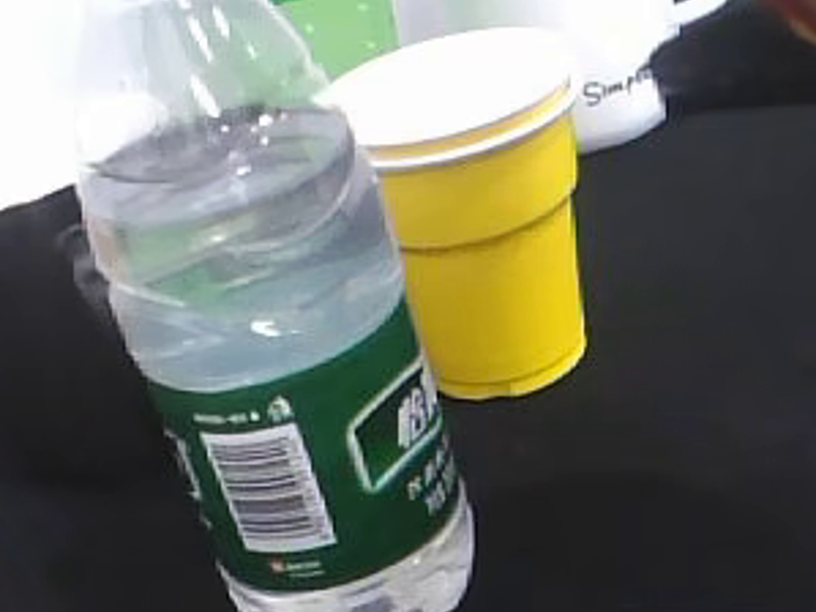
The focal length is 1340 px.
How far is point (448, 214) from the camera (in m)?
0.34
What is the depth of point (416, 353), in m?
0.28
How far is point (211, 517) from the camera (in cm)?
28.7
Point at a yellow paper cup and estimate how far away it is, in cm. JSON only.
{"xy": [473, 214], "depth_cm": 34.5}
